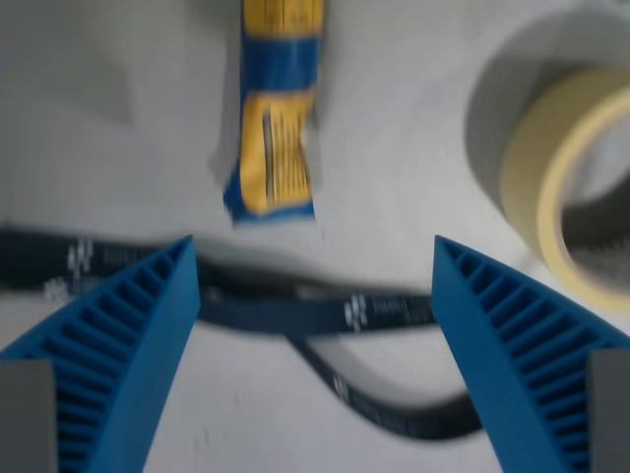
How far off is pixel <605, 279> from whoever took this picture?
roughly 26.0 cm
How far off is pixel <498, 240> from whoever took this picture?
roughly 29.7 cm
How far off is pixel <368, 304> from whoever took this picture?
roughly 29.6 cm
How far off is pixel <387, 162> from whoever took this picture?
roughly 28.0 cm
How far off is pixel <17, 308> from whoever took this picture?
roughly 30.2 cm
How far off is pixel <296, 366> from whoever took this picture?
roughly 32.0 cm
